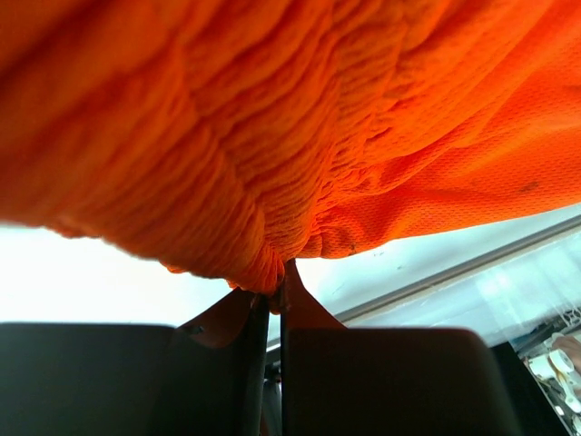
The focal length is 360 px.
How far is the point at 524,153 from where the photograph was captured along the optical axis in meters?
0.158

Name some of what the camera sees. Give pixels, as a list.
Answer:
- gathered waistband (235, 210)

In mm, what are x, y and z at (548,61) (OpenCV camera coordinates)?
(91, -56, 124)

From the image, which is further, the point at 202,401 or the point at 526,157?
the point at 526,157

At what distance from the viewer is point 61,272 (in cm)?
16.3

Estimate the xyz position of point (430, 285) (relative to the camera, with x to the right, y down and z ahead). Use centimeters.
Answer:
(12.4, 5.7, 31.2)

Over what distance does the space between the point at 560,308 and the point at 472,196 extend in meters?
0.651

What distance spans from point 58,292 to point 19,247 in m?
0.040

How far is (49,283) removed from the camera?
167 millimetres

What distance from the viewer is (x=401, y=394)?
0.098 ft

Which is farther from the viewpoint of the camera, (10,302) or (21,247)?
(10,302)

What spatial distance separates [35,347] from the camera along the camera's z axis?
0.033 meters

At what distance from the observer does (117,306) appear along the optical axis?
0.658ft

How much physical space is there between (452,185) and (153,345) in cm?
16.0

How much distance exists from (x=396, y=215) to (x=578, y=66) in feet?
0.280

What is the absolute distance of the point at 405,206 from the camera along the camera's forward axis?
0.164 m

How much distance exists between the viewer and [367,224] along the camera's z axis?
0.167 meters

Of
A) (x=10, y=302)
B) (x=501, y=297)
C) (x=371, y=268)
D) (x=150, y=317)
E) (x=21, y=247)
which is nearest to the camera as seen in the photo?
(x=21, y=247)
